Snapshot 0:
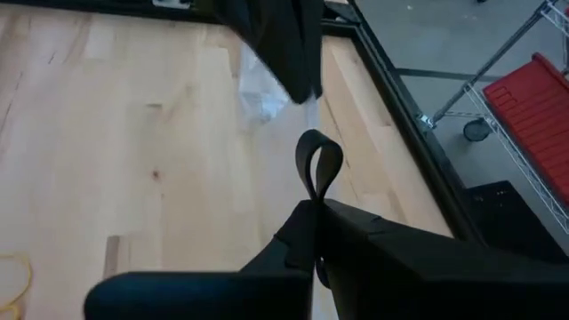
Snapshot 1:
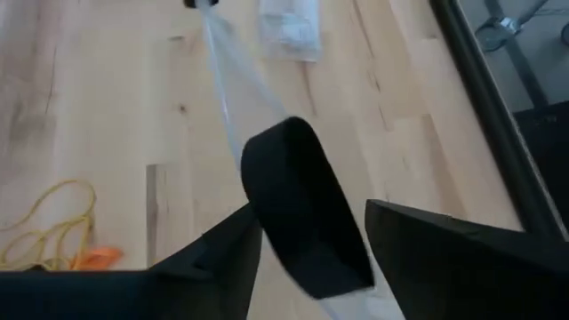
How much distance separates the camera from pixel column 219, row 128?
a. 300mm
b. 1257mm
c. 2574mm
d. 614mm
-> a
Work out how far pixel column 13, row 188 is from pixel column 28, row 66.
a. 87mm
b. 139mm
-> b
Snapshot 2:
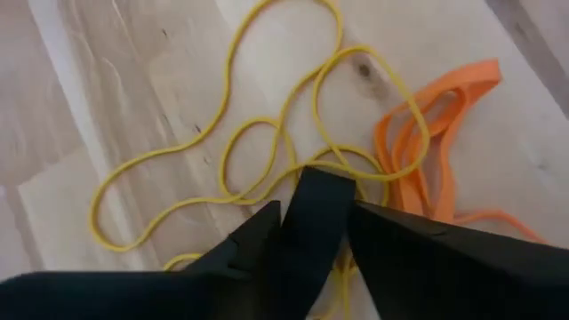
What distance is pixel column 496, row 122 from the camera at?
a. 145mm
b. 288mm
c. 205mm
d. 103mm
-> d
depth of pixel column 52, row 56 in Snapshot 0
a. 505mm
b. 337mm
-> b
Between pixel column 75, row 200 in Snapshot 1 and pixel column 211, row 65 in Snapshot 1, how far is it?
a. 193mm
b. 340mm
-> a
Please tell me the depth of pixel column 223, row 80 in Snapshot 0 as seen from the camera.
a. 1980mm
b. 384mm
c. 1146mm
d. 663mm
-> b
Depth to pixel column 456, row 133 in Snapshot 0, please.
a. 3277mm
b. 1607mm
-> b
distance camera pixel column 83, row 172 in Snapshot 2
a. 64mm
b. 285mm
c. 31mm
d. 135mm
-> d
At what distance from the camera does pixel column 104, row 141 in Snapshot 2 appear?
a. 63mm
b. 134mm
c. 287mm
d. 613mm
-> b
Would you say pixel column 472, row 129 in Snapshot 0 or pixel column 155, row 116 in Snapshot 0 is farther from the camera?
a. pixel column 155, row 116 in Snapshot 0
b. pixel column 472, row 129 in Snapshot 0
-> b
